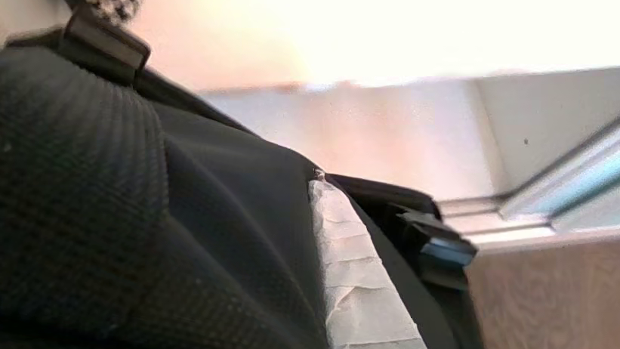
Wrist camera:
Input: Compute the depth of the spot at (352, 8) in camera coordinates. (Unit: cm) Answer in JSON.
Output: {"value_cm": 60.7}
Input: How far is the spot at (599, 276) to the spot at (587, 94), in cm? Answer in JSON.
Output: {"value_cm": 46.6}
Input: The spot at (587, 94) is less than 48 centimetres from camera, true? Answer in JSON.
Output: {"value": false}
